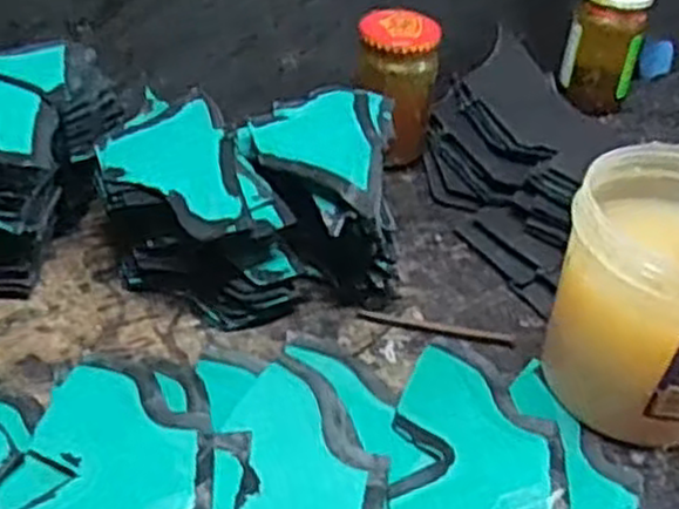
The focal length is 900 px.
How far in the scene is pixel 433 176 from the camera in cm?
70.0

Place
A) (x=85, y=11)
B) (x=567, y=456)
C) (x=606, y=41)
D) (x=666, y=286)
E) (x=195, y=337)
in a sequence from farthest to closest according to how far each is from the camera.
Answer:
1. (x=606, y=41)
2. (x=85, y=11)
3. (x=195, y=337)
4. (x=567, y=456)
5. (x=666, y=286)

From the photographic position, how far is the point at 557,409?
0.516 m

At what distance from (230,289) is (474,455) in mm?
176

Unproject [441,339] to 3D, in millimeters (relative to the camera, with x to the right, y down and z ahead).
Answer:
(64, 53, 559)

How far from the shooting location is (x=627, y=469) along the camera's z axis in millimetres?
489

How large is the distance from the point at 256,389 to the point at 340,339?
0.241 feet

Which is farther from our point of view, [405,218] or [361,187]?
[405,218]

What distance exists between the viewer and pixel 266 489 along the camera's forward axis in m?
0.448

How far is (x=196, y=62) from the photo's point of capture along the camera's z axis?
683mm

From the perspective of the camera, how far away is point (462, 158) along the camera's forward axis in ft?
2.265

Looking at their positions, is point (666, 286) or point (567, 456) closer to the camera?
point (666, 286)

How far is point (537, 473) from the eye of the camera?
1.546 ft

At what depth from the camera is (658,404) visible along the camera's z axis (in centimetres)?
47.4

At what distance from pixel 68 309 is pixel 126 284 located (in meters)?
0.040

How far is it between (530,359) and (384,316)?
0.095m

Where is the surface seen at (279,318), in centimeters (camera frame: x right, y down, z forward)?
(-3.8, 4.0, 56.3)

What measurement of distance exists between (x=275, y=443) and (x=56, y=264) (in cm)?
21.6

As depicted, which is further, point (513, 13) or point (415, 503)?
point (513, 13)

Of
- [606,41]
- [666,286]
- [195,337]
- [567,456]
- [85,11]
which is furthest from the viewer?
[606,41]

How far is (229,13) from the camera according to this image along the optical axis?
0.670 m

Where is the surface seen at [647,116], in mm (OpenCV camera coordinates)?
(277, -124, 815)

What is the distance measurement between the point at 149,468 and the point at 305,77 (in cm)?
39.5
